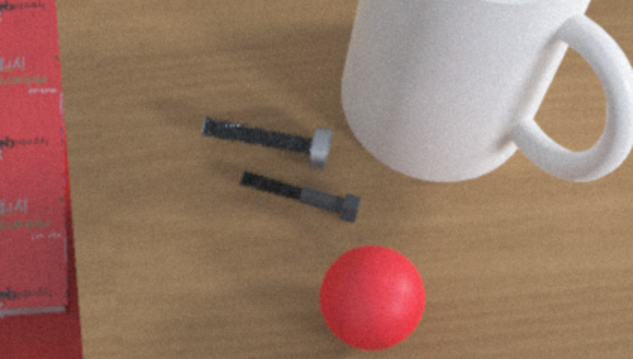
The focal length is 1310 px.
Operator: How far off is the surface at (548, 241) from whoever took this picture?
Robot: It's roughly 0.459 m from the lens.
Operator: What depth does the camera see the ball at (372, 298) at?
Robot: 0.407 m, roughly.
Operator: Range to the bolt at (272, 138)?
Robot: The camera is 0.456 m from the bolt at (272, 138).
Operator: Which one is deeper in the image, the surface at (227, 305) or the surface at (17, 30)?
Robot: The surface at (17, 30), by depth.
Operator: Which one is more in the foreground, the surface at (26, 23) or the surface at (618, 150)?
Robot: The surface at (618, 150) is the nearer one.
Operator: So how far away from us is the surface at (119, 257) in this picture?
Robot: About 0.441 m from the camera.
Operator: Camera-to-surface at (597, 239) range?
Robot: Roughly 0.461 m from the viewpoint.
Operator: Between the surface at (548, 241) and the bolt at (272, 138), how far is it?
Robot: 0.103 m
